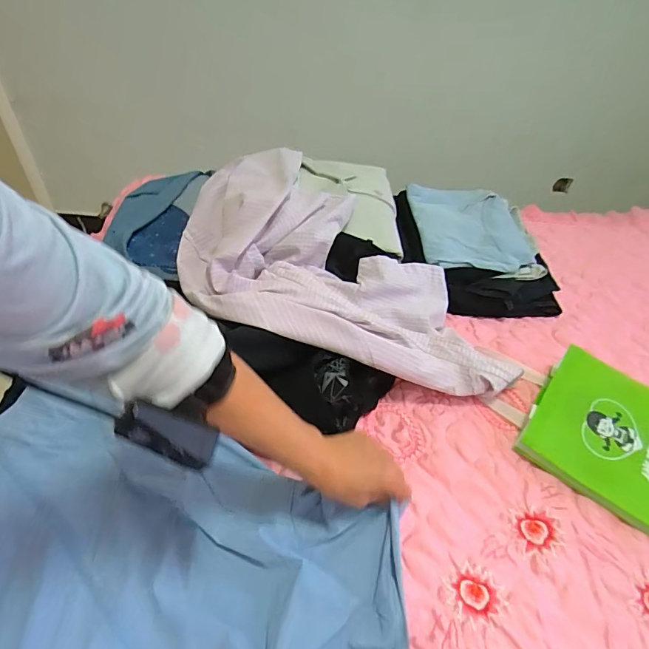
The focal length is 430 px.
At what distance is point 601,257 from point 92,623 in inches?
45.39

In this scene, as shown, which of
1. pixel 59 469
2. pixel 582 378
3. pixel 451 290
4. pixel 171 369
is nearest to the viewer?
pixel 171 369

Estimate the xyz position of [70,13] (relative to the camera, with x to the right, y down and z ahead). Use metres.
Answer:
(-0.555, -0.679, 0.937)

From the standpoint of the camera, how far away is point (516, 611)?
0.47 m

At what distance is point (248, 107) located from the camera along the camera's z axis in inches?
39.80

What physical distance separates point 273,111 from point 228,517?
84.1cm

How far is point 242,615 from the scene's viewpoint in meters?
0.43

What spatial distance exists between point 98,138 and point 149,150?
180 millimetres

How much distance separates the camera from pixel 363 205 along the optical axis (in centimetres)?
80.9

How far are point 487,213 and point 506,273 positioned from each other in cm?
18.7

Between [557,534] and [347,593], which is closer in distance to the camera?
[347,593]

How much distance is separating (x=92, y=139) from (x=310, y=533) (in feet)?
4.08

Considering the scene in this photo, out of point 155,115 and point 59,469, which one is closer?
point 59,469

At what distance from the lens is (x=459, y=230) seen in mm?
893

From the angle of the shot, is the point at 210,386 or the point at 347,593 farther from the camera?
the point at 347,593

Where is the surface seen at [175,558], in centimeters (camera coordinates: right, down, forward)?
(-16.3, 25.5, 46.8)

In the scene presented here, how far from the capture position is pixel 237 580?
45.0cm

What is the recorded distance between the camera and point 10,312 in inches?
9.08

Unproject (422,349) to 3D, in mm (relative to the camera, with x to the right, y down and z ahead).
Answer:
(148, 37, 648)

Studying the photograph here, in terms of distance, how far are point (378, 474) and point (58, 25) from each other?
1.20 meters

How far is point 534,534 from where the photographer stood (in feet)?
1.74

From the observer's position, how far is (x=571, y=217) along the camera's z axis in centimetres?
115.3

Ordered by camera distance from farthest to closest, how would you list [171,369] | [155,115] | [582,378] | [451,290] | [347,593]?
[155,115] > [451,290] > [582,378] > [347,593] > [171,369]
